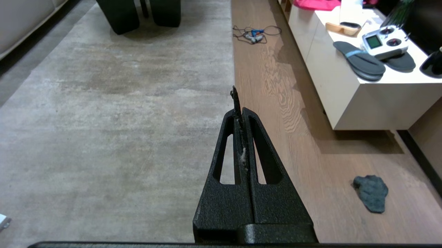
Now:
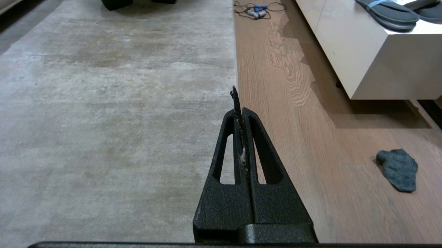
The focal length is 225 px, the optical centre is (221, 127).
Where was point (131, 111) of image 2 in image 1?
[142, 138]
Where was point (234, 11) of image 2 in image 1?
[233, 35]
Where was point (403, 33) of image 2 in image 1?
[372, 82]
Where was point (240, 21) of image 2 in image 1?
[239, 45]
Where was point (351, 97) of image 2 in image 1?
[333, 127]
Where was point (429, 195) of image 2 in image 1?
[396, 216]
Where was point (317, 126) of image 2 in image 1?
[304, 152]
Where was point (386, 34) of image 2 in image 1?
[359, 83]
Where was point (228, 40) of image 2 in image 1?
[228, 65]
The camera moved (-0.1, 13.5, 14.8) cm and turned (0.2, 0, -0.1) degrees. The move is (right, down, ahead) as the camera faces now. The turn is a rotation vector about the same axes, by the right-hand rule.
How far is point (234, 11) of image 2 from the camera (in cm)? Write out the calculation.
Match in image 1: (233, 35)
Lens distortion: small
Corrected for the turn = (233, 35) rotated by (-0.2, 0, 0.1) degrees = (233, 36)
Shift in y = 36 - 11 = 25 px
Pixels from centre = 36 - 127 = -91 px
Depth = (focal length * move down - pixels from centre * move ahead) / shift = (225 * 13.5 - (-91) * 14.8) / 25 = (3037.5 - (-1346.8)) / 25 = 4384.3 / 25 = 175.4 cm
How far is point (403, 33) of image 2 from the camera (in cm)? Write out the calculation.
Match in image 1: (372, 82)
Lens distortion: small
Corrected for the turn = (372, 82) rotated by (-0.2, 0, 0.1) degrees = (372, 83)
Shift in y = 83 - 33 = 50 px
Pixels from centre = 83 - 127 = -44 px
Depth = (focal length * move down - pixels from centre * move ahead) / shift = (225 * 13.5 - (-44) * 14.8) / 50 = (3037.5 - (-651.2)) / 50 = 3688.7 / 50 = 73.8 cm
